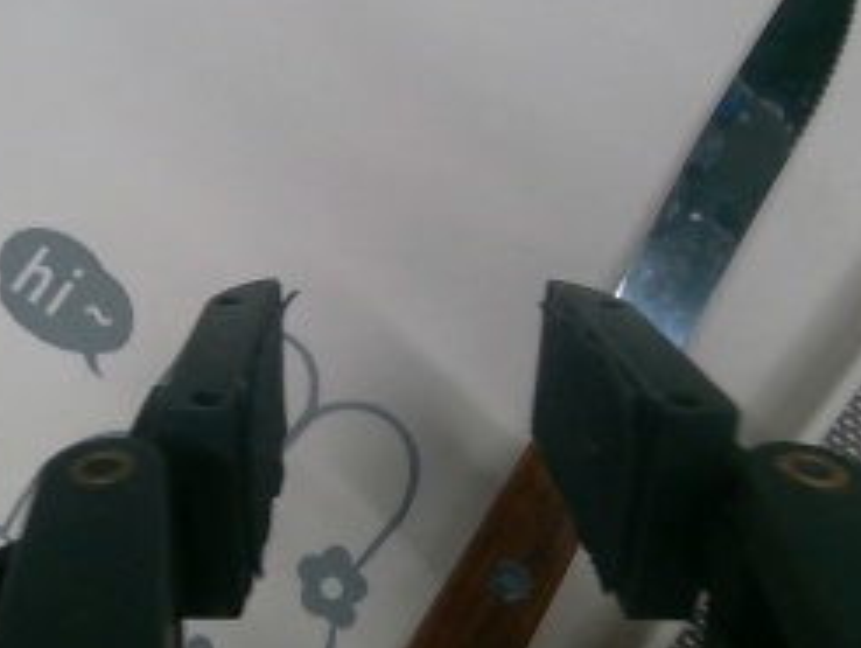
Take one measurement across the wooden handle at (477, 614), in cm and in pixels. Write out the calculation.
True size ≈ 1.4 cm
Opposite edges: (440, 592), (527, 644)
Size in the image = sqrt((527 - 440)^2 + (644 - 592)^2) = 101 px
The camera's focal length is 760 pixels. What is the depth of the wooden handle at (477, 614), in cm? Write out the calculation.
Distance = focal length * true size / size in the image = 760 * 1.4 / 101 = 10.5 cm
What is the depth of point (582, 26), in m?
0.15
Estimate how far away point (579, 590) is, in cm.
11.9
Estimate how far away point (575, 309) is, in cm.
9.2
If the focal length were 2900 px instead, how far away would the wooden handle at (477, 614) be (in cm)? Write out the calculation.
Distance = focal length * true size / size in the image = 2900 * 1.4 / 101 = 40.2 cm
